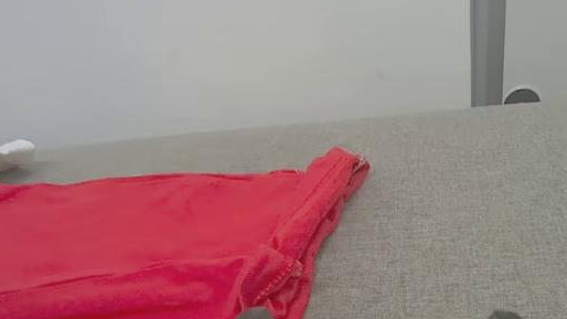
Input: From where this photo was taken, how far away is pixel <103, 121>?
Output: 0.687 meters
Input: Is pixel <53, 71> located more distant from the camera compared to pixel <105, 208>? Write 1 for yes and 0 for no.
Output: 1
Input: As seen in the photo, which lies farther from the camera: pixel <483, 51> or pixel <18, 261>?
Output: pixel <483, 51>
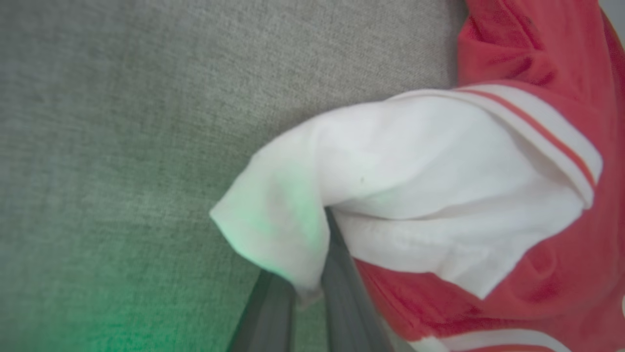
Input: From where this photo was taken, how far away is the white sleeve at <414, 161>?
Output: 0.077 meters
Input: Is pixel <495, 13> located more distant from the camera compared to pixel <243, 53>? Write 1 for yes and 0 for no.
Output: 1
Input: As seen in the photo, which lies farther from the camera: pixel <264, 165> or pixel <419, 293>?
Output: pixel <419, 293>
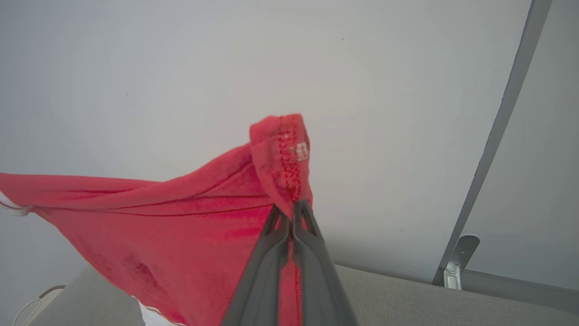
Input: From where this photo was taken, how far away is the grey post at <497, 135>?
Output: 0.357 meters
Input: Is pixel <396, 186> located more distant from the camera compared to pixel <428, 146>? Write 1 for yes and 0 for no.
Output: 1
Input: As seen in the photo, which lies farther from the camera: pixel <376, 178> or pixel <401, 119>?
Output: pixel <376, 178>
